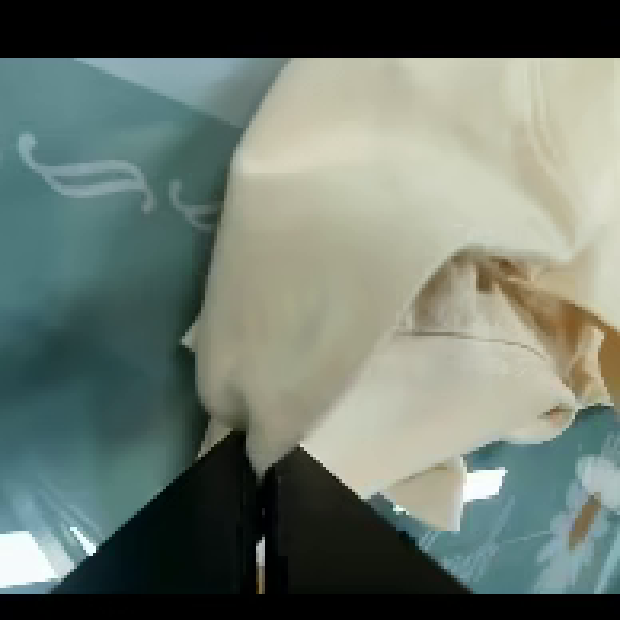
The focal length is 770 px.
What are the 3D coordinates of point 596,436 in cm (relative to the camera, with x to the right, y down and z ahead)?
(15.4, 6.8, 42.1)

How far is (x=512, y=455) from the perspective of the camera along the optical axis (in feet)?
1.130

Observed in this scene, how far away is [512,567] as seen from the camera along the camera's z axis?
394mm

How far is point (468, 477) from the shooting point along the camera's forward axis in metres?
0.317

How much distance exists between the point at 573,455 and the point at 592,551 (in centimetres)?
12.5

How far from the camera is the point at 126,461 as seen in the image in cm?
16.2

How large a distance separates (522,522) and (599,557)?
16.4 cm

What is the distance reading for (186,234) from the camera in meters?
0.152

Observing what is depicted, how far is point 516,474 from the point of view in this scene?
0.355 metres

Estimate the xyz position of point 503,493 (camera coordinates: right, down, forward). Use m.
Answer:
(0.088, 0.083, 0.350)

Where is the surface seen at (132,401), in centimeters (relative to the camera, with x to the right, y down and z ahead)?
(-3.7, 1.9, 15.7)

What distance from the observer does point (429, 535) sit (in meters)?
0.307

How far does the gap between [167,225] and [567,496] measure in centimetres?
34.0

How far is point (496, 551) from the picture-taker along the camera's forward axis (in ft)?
1.211

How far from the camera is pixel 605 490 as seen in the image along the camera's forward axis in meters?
0.469
